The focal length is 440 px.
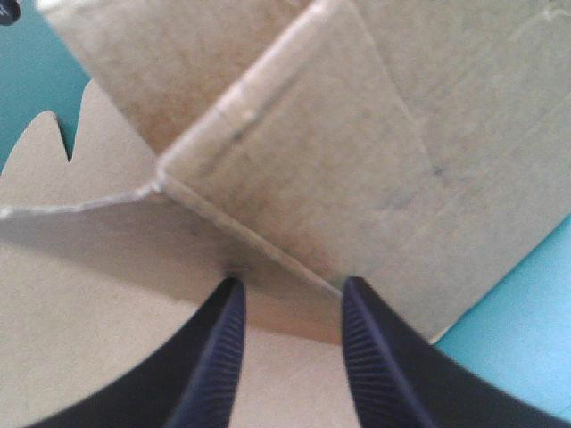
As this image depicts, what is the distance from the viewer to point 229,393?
0.101 metres

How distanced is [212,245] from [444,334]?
0.154 meters

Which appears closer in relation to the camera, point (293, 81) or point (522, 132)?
point (293, 81)

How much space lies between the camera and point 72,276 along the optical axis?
0.326 m

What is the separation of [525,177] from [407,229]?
0.175 feet

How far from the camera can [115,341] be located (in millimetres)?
285

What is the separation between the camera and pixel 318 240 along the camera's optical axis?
110 millimetres

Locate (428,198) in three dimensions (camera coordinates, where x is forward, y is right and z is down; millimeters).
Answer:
(126, 41, 1)

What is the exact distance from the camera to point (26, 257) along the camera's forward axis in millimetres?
356

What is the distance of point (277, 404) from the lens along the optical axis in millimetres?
231

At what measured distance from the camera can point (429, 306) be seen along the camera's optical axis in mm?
177

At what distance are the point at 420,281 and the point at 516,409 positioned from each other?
3.76 inches

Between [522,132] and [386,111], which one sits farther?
[522,132]

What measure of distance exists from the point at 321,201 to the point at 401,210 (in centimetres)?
3.1

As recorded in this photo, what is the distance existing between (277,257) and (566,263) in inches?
6.62

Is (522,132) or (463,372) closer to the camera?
(463,372)

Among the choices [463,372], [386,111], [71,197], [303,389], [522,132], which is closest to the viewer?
[463,372]

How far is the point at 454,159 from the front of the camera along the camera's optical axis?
12.1 cm

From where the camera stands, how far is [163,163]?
78 mm

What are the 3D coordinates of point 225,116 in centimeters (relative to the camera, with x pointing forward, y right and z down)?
(7.8, -1.1, -1.4)

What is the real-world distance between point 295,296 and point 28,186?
0.352 m

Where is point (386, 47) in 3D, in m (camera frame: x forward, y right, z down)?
(0.086, 0.020, -0.028)

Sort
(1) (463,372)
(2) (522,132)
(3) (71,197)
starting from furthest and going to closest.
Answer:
1. (3) (71,197)
2. (2) (522,132)
3. (1) (463,372)
